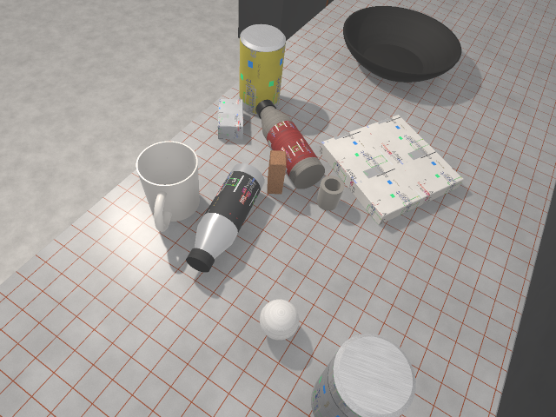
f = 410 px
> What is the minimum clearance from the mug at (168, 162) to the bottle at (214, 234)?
approx. 2 cm
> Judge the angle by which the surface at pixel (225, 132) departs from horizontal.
approx. 90°
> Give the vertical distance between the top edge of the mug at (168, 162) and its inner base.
approx. 7 cm
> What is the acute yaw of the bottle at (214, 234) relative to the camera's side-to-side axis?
approx. 69°
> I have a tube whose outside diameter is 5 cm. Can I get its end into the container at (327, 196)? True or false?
false
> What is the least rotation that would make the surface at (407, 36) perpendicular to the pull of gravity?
approx. 39°
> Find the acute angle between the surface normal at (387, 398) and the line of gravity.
approx. 0°
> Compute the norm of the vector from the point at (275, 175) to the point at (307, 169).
approx. 4 cm
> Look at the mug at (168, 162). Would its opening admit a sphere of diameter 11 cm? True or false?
false
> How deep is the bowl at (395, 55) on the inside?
approx. 5 cm
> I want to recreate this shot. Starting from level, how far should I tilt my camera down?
approx. 54°
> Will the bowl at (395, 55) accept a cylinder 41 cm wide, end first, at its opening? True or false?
false
